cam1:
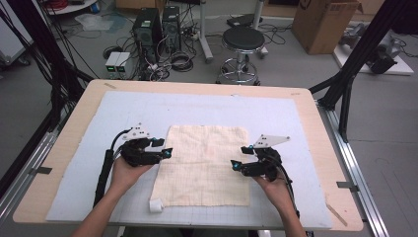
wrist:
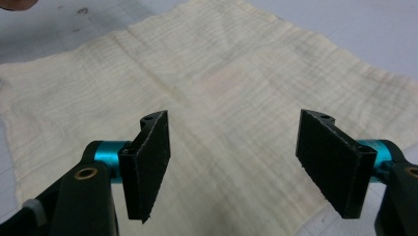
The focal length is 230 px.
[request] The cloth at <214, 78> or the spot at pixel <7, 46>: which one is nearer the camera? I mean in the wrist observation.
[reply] The cloth at <214, 78>.
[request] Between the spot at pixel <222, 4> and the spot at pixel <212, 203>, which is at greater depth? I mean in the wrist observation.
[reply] The spot at pixel <222, 4>.
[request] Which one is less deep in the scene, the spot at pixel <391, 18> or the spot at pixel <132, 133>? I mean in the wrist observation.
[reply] The spot at pixel <132, 133>.
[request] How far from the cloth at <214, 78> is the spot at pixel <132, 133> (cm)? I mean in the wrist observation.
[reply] 8.8 cm.
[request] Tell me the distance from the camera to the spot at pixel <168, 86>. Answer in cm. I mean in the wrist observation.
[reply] 21.3 cm.
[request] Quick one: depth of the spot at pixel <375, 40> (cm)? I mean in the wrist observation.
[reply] 21.3 cm.
